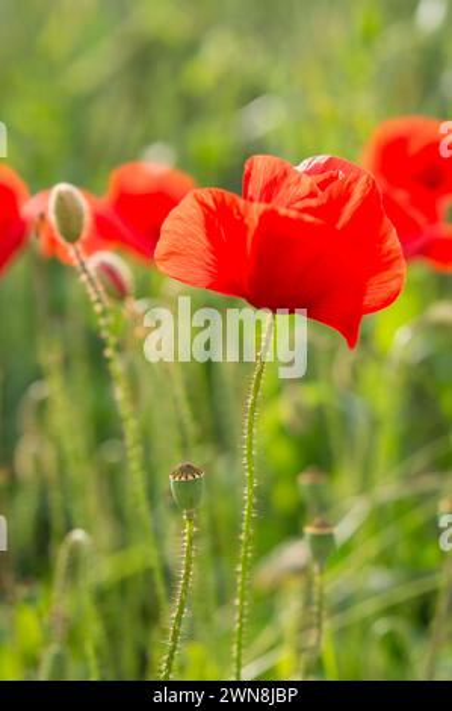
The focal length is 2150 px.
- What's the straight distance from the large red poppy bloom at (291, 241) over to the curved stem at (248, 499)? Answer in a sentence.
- My estimate is 7.9 cm.
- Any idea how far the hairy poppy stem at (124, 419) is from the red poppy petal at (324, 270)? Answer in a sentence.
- It's about 11.2 cm.
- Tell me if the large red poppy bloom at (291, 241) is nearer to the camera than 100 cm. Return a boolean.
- True
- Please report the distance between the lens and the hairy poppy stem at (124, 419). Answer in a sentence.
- It's 70.6 cm away.
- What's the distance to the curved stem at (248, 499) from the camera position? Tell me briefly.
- Looks like 63.8 cm.
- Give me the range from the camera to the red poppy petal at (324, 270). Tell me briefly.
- 62.5 cm from the camera.
